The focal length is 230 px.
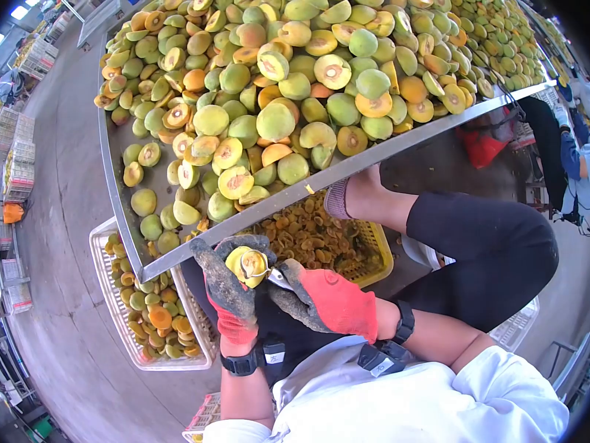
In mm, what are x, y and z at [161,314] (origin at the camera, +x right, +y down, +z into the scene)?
(-386, 268, 534)

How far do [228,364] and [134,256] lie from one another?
0.282 meters

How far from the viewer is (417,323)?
0.849 feet

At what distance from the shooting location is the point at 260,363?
0.913 feet

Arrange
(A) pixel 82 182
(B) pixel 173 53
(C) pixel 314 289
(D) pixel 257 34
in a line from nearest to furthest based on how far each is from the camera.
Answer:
(C) pixel 314 289 < (D) pixel 257 34 < (B) pixel 173 53 < (A) pixel 82 182

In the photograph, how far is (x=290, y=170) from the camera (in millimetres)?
355

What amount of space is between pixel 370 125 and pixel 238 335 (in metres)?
0.381

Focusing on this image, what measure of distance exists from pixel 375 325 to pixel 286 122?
301 mm

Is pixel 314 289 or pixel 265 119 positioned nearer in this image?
pixel 314 289

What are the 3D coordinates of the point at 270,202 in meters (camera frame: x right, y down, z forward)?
(-0.039, -0.029, 0.356)

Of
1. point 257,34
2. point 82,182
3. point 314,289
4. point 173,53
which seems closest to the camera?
point 314,289

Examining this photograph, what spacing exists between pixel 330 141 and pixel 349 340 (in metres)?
0.329

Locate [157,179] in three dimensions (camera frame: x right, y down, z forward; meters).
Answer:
(-0.303, -0.097, 0.433)

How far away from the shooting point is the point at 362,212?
435mm

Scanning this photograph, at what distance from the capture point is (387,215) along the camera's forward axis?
389 millimetres

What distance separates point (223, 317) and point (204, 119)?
11.51 inches

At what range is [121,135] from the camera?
43.8cm

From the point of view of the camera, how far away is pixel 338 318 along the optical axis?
9.82 inches

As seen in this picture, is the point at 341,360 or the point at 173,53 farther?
the point at 173,53

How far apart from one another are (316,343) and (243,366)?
23.0 centimetres

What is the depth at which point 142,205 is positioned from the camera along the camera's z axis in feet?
1.295

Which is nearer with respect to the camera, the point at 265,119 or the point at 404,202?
the point at 265,119

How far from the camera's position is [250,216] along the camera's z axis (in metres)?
0.355
